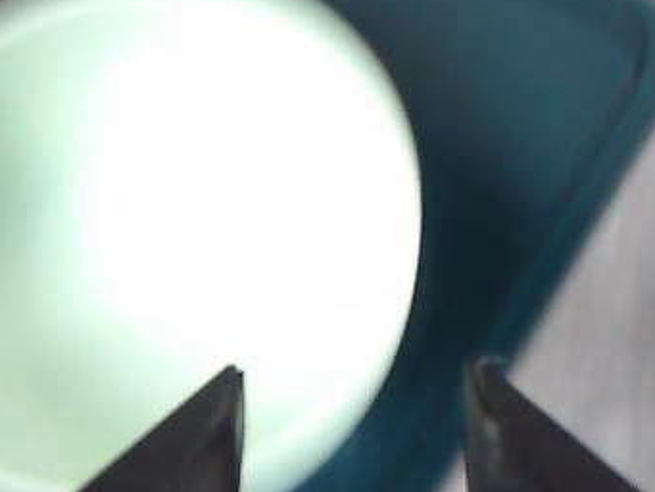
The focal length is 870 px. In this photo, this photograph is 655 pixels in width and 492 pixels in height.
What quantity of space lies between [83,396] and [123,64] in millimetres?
84

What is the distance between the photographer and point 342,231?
222mm

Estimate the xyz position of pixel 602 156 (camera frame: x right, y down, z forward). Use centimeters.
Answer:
(7.7, -2.5, 24.2)

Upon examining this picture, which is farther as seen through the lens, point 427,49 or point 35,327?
point 427,49

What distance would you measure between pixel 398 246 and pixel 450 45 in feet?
0.303

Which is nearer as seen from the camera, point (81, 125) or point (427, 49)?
point (81, 125)

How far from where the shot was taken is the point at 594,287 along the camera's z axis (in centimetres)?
24.3

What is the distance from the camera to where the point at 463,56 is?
0.255 m

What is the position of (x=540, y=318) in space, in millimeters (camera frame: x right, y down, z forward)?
(59, 20, 241)

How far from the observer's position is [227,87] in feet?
0.718

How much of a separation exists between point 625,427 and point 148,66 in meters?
0.157

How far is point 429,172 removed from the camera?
0.250 meters

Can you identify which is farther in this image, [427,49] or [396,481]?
[427,49]

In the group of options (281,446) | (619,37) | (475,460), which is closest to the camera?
(475,460)

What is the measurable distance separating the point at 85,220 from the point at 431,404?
0.352 feet

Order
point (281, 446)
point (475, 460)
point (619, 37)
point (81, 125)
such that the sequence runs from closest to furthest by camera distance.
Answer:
point (475, 460), point (281, 446), point (81, 125), point (619, 37)

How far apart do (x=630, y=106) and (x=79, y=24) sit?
151 mm

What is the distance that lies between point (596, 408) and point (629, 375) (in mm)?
13

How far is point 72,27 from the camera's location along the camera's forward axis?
208mm

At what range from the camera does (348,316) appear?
20.5cm

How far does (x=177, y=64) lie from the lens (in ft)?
0.714

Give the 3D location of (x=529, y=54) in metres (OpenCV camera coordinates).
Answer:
(0.060, -0.056, 0.252)

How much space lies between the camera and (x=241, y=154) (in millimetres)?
233
